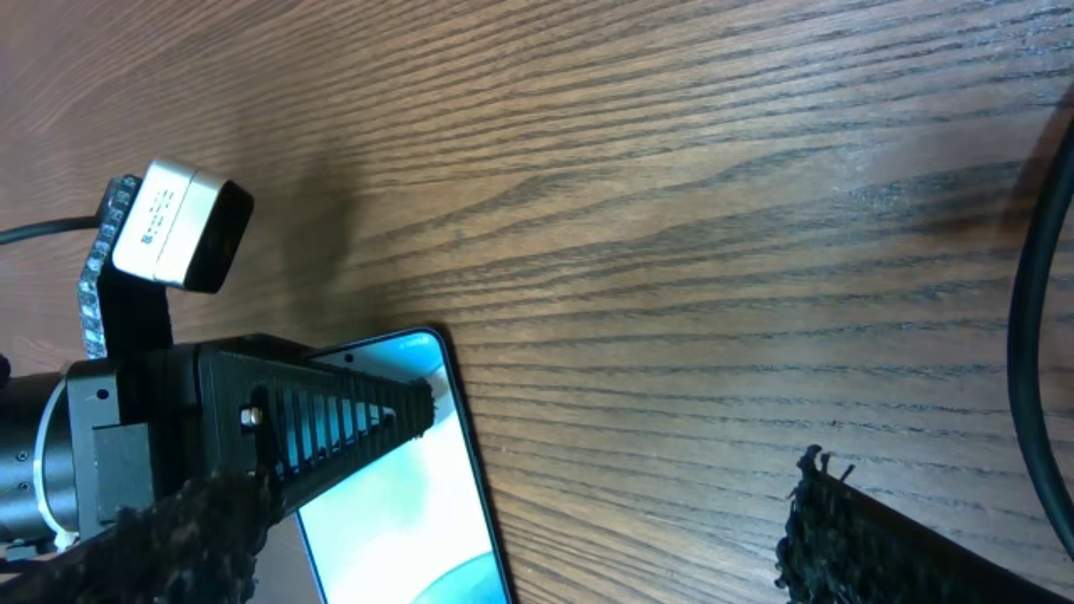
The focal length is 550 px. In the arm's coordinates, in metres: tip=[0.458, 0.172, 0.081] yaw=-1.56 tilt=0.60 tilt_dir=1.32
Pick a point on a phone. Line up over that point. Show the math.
Phone: at (400, 527)
Spot straight below the gripper: (693, 346)
Offset right in the image ~ -0.127 m
Offset up in the image ~ -0.117 m
Image right, in the arm's axes = (cos(yaw), sin(yaw)) = (cos(-1.56), sin(-1.56)) = (0.011, -1.000)
Image up, in the arm's axes = (-sin(yaw), cos(yaw)) = (1.000, 0.011)
Move = offset right * image right + offset up * image up = -0.127 * (0.011, -1.000) + (-0.117) * (1.000, 0.011) = (-0.118, 0.126) m
Goal = tip + move = (0.458, 0.172) + (-0.118, 0.126) = (0.340, 0.298) m
Distance to move = sqrt((-0.118)**2 + 0.126**2) = 0.173 m
Lined up before moving (within 0.02 m)? 0.173 >= 0.02, so no
